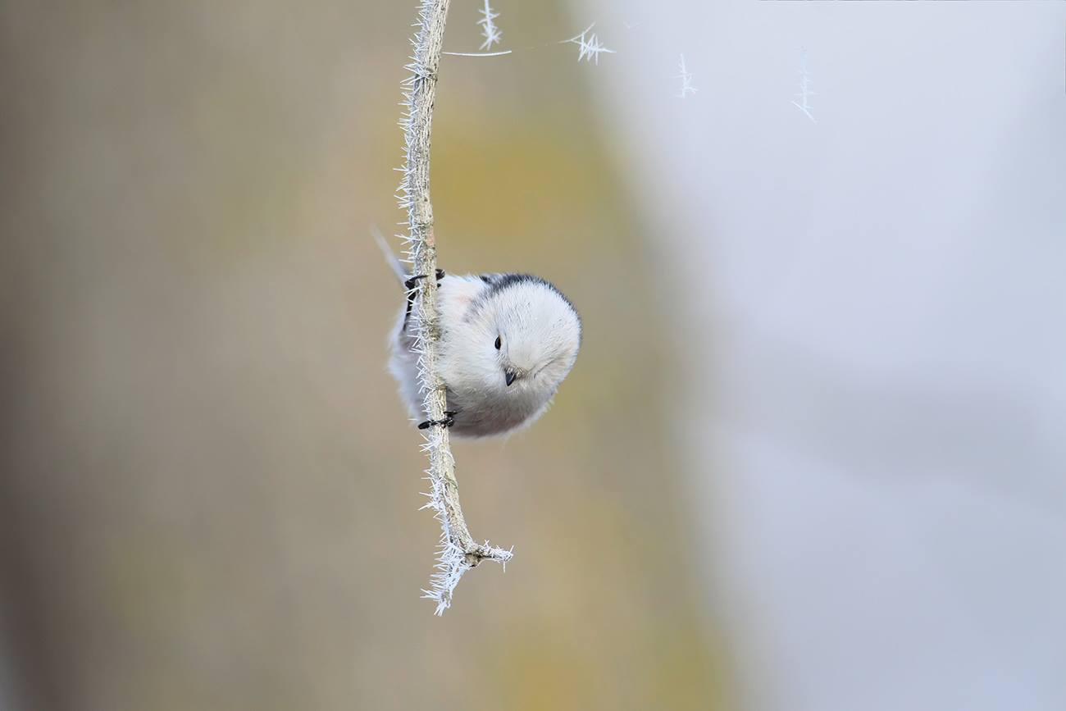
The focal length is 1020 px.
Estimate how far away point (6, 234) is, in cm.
45.5
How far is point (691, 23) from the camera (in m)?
0.35
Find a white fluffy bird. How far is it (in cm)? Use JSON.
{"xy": [490, 348], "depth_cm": 30.1}
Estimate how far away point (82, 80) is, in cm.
46.1
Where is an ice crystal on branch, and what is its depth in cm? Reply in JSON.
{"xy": [804, 88], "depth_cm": 34.3}
